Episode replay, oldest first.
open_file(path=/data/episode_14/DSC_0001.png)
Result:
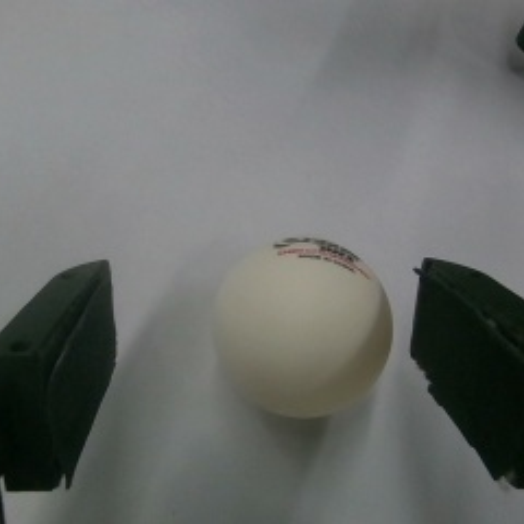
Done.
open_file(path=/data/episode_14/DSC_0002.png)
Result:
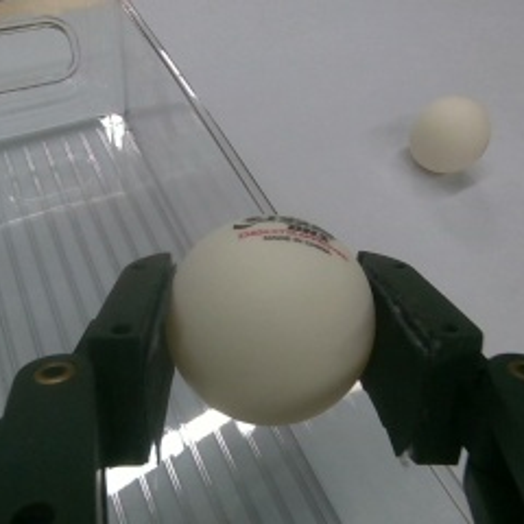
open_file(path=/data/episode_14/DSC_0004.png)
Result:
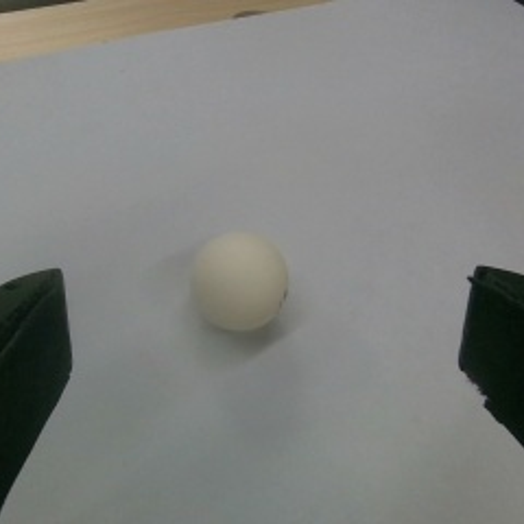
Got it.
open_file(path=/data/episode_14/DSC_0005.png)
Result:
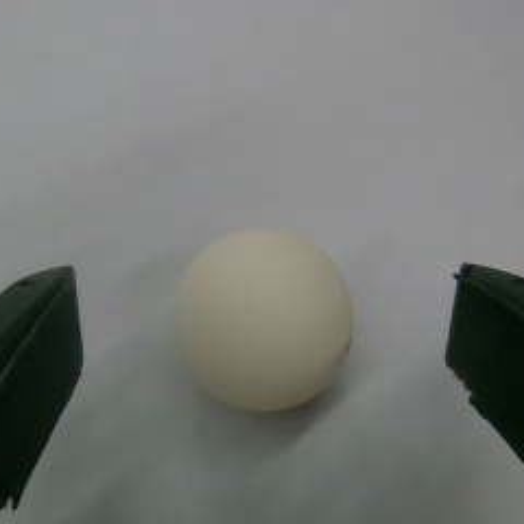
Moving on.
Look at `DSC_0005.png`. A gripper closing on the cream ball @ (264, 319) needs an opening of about 35 millimetres.
